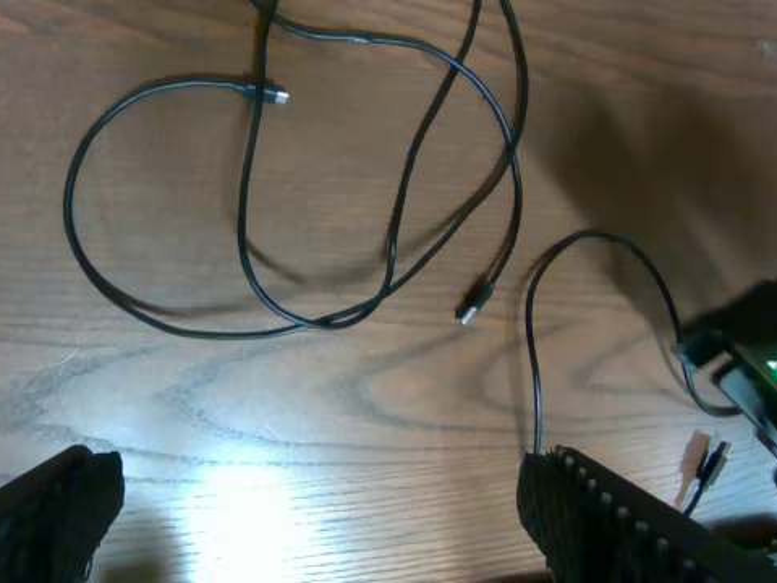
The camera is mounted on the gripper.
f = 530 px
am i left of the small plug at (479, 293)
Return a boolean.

True

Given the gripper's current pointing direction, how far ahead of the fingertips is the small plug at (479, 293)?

26.6cm

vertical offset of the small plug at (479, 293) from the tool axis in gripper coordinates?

Down by 9.4cm

